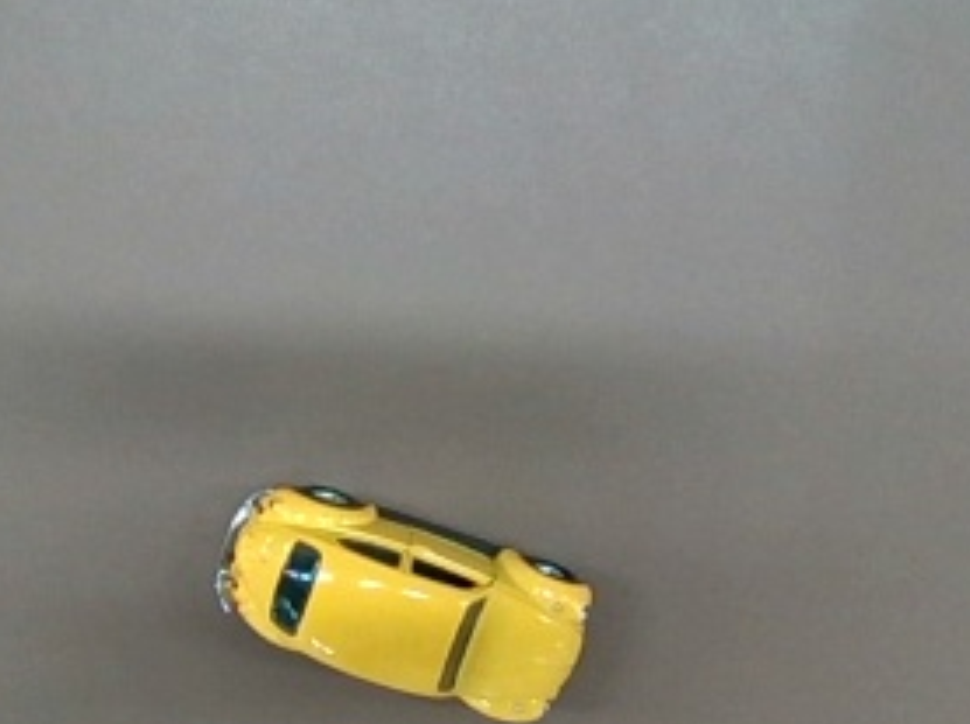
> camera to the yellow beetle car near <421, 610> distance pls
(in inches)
14.8 inches
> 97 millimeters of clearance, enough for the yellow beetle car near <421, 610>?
yep
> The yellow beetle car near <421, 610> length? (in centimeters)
10.6 centimeters
